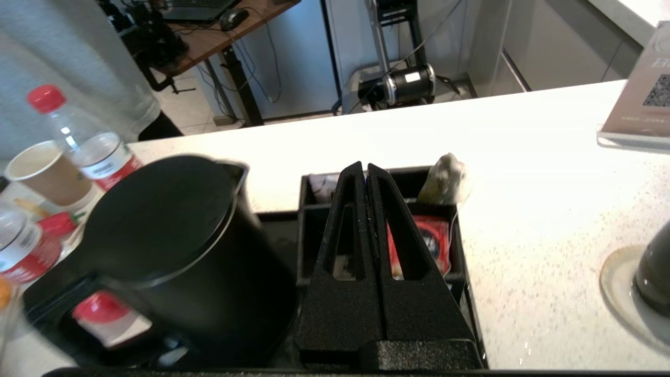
- The kettle near x=172, y=251 and the tea bag near x=445, y=178: which is further from the camera? Use a full sentence.
- Of the kettle near x=172, y=251 and the tea bag near x=445, y=178, the one farther from the camera is the tea bag.
- Which of these is closer to the viewer: the spot at pixel x=628, y=64 or the spot at pixel x=551, y=201? Use a full sentence.
- Out of the spot at pixel x=628, y=64 and the spot at pixel x=551, y=201, closest to the camera is the spot at pixel x=551, y=201.
- Guess how far the compartment box near x=314, y=209 is from the lens. Use a full sentence.
- In this image, the depth of the compartment box near x=314, y=209 is roughly 37.6 cm.
